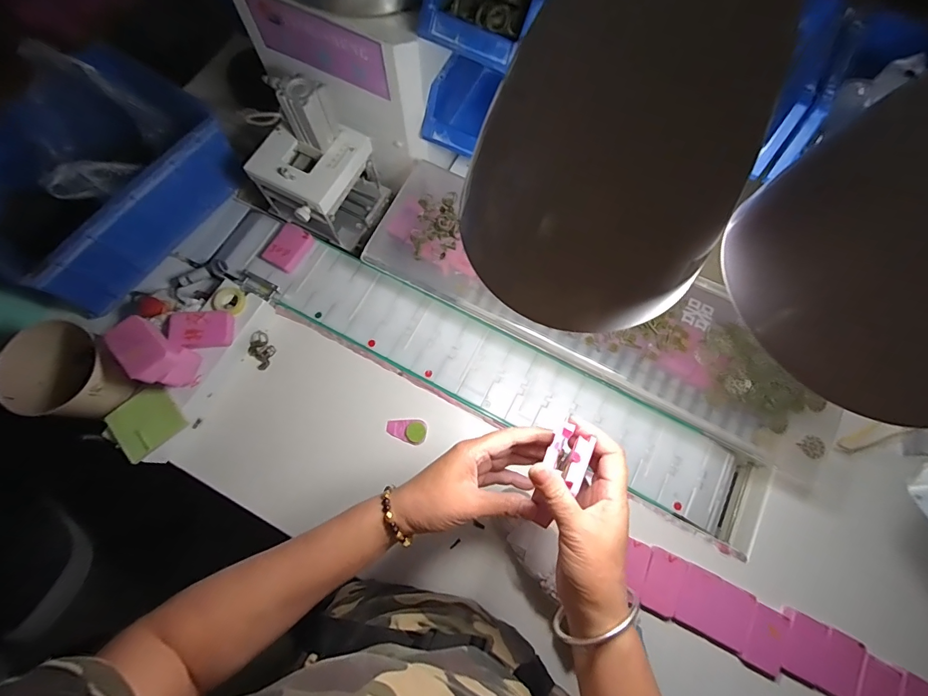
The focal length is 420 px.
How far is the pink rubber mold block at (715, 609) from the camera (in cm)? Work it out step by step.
Edges: (680, 589), (751, 627)
True span ~ 9.9 cm
Span in the image = sqrt((751 - 680)**2 + (627 - 589)**2) = 81 px
Depth = focal length * true span / span in the image = 420 * 9.9 / 81 = 51.3 cm
